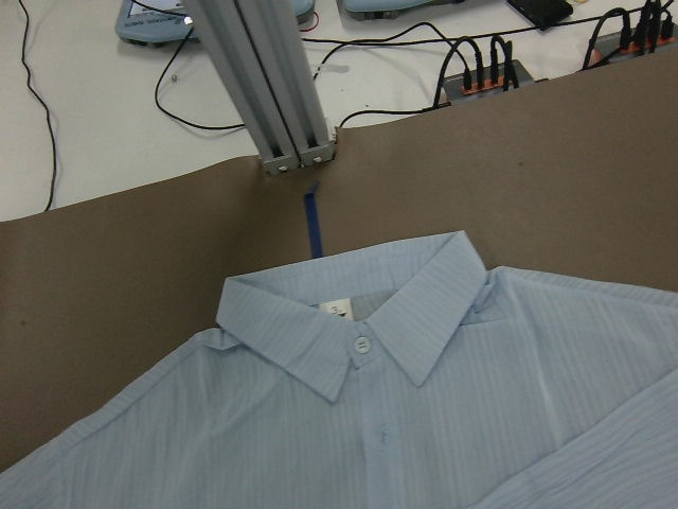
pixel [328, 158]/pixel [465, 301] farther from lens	pixel [328, 158]
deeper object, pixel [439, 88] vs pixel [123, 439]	pixel [439, 88]
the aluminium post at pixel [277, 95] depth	37.2cm
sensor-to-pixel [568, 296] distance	36.7cm
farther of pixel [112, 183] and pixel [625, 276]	pixel [112, 183]
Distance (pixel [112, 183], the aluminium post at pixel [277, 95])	35.7cm
